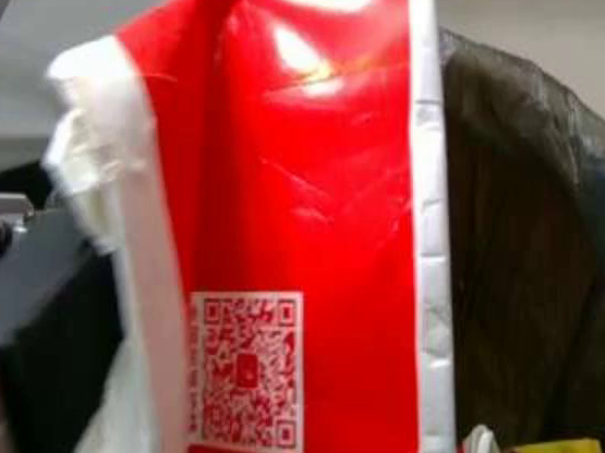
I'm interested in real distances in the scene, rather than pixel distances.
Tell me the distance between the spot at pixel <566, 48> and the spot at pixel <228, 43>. That's roughly 50.5 cm.
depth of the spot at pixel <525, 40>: About 55.8 cm from the camera.
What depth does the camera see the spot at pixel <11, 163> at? Close to 44.5 cm.
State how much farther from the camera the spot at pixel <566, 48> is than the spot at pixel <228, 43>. Looks like 39.9 cm.
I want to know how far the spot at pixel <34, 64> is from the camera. Around 42.9 cm.
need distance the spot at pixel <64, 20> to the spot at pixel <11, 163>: Just about 9.8 cm.
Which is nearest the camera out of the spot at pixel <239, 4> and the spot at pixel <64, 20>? The spot at pixel <239, 4> is closer to the camera.
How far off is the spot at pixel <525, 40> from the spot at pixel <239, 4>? Approximately 50.9 cm.
